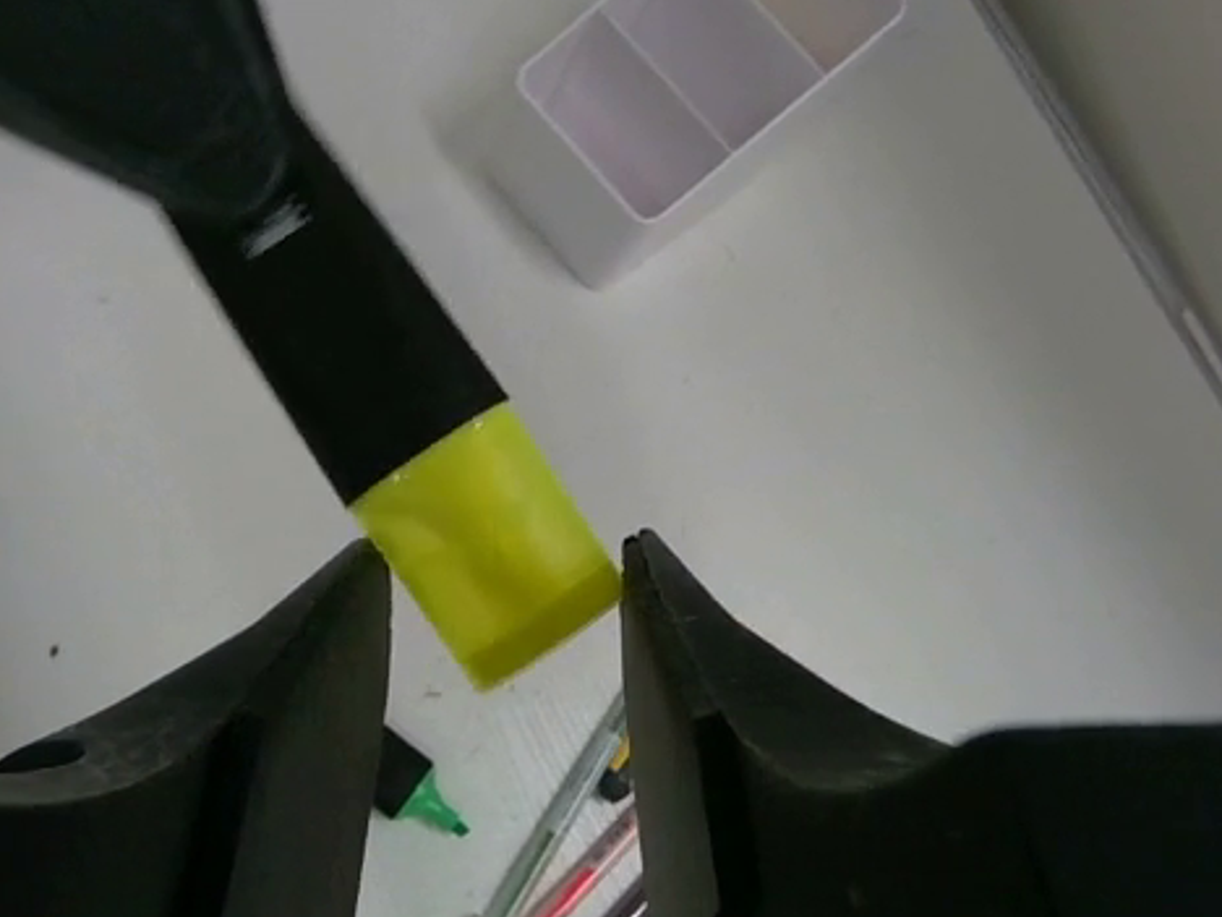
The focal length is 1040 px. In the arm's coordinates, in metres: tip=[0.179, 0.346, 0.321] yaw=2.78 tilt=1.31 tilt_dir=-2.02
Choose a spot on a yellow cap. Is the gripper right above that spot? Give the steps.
Yellow cap: at (473, 523)
Going straight down, the gripper lands at: (504, 553)
Gap right in the picture ≈ -0.007 m
Gap up in the picture ≈ 0.001 m
Picture right, in the arm's axes = (cos(yaw), sin(yaw)) = (cos(2.78), sin(2.78)) = (-0.935, 0.354)
Picture up, in the arm's axes = (-sin(yaw), cos(yaw)) = (-0.354, -0.935)
Move = gap right · picture right + gap up · picture up = -0.007 · (-0.935, 0.354) + 0.001 · (-0.354, -0.935) = (0.006, -0.003) m
New position = tip + move = (0.179, 0.346) + (0.006, -0.003) = (0.185, 0.343) m
Length of the move = √(0.006² + (-0.003)²) = 0.007 m
Lined up (within 0.02 m)? 0.007 < 0.02, so yes
